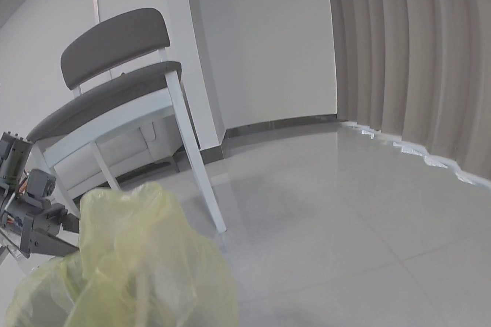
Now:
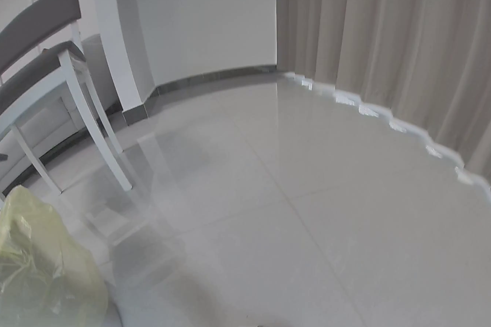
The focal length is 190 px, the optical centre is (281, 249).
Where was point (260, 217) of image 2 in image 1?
[379, 279]
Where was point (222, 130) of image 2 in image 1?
[308, 180]
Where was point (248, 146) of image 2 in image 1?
[342, 199]
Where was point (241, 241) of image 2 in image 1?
[367, 303]
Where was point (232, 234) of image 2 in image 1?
[355, 296]
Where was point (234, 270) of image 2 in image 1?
out of view
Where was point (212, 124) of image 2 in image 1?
[295, 172]
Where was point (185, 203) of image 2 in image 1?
[294, 256]
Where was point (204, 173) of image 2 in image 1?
[305, 224]
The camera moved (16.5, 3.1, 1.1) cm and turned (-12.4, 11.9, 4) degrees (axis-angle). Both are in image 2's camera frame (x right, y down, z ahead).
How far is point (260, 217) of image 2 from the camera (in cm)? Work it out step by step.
Same point in image 1: (379, 279)
Lens distortion: too large to triangulate
Estimated depth ~ 38.5 cm
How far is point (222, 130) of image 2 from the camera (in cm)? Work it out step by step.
Same point in image 1: (308, 180)
Lens distortion: too large to triangulate
Estimated depth ~ 64.0 cm
